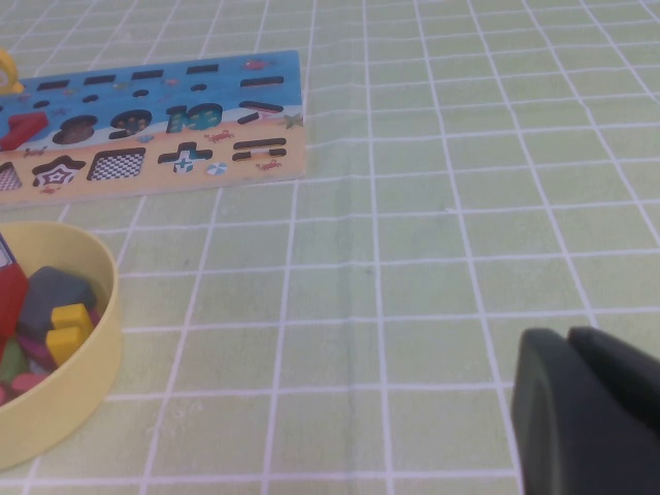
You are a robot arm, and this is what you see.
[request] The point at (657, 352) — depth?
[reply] Approximately 27.8 centimetres.
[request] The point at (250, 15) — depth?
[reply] Approximately 62.1 centimetres.
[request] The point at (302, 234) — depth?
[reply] Approximately 36.6 centimetres.
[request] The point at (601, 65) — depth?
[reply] Approximately 47.1 centimetres.
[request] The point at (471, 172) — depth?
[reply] Approximately 38.9 centimetres.
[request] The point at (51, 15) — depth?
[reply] Approximately 69.1 centimetres.
